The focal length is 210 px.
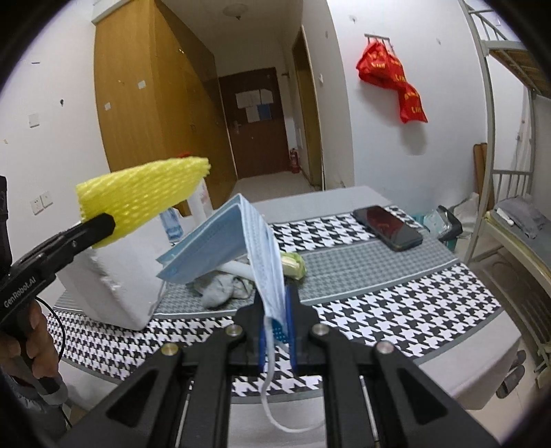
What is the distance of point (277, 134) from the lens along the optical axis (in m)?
3.562

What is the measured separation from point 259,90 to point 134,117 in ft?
8.985

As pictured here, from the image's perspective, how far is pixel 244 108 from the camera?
329.1 centimetres

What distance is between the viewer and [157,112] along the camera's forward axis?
1134 mm

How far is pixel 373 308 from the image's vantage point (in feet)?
0.790

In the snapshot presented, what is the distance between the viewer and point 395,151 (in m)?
1.237

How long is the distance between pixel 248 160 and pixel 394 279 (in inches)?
151.86

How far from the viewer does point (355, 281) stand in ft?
0.947

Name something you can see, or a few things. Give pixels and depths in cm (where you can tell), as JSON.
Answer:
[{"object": "grey cloth", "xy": [220, 289], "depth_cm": 29.3}, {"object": "black phone", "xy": [387, 222], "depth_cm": 38.7}, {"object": "houndstooth cloth", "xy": [396, 303], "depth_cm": 23.6}, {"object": "blue face mask", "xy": [241, 241]}]

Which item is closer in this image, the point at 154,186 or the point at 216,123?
the point at 154,186

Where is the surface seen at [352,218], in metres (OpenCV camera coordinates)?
(0.170, -0.036, 0.450)

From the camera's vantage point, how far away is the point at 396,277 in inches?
10.87

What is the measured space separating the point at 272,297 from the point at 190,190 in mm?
112

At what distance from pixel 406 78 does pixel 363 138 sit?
62.5 cm

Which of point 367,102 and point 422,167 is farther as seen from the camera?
point 422,167

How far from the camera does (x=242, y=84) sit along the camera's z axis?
3.057 meters

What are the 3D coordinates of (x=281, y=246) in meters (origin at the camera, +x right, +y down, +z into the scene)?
(0.011, 0.022, 0.399)

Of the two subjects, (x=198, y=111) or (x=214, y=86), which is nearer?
(x=198, y=111)
